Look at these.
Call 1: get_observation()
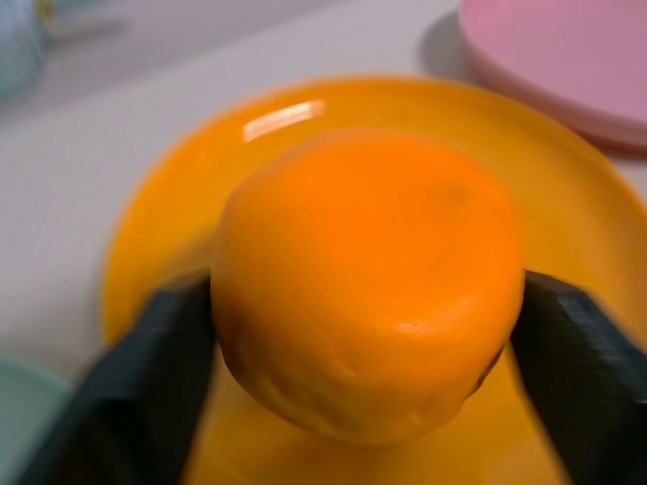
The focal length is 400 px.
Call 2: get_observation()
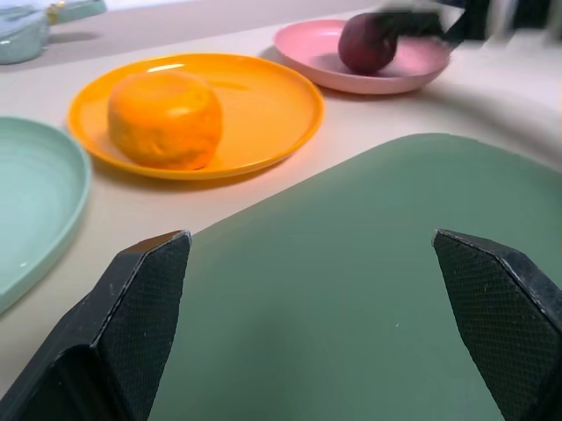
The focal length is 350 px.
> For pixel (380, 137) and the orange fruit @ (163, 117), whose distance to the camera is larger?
Pixel (380, 137).
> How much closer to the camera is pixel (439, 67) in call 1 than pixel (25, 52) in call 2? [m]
0.141 m.
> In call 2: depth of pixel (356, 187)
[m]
Roughly 0.237 m.
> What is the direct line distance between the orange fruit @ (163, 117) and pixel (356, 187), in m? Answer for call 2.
Roughly 0.132 m.
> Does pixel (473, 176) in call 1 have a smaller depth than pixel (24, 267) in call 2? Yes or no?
Yes.
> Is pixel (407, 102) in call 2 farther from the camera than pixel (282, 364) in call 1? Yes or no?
Yes.
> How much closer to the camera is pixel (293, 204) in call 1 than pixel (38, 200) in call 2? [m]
0.134 m.
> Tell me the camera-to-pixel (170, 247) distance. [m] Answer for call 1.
Roughly 0.157 m.
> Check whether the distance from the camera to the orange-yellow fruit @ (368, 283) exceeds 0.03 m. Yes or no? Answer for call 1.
Yes.
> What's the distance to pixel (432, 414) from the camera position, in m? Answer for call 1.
Roughly 0.074 m.
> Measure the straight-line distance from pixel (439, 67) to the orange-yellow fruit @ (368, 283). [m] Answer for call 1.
Roughly 0.213 m.
